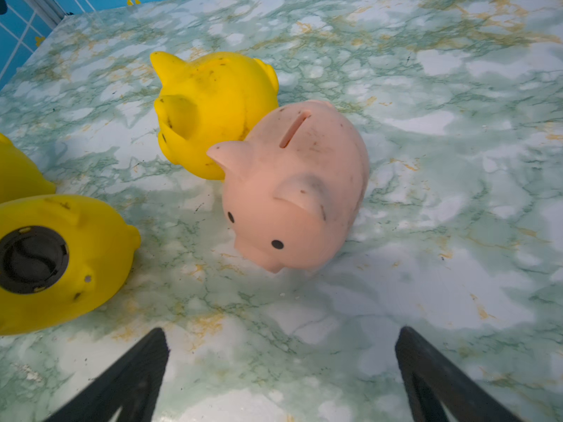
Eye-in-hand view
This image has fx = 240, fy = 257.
Seen from my wrist camera, is the pink pig at (x=296, y=170) above or below my line, and how far?
up: 4.5 cm
In which direction and by how much should the end effector translate sideways to align with the black round disc at (x=29, y=257)?
left: 17.3 cm
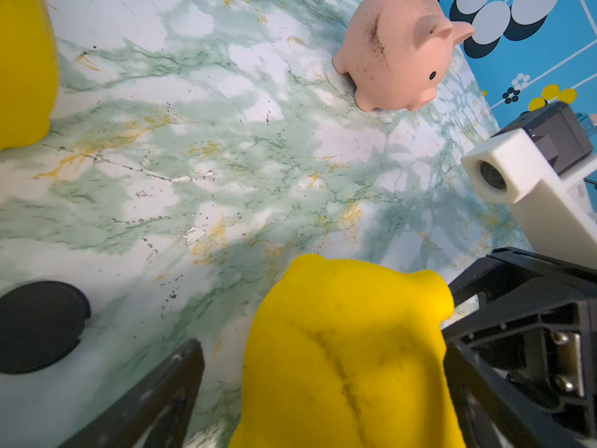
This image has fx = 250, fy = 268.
Seen from my wrist camera, is the pale pink piggy bank at (x=402, y=38) above or below my line, and how far?
up: 11.6 cm
In which direction and by how much should the end effector translate sideways to align with the pale pink piggy bank at (x=402, y=38)?
right: 7.6 cm
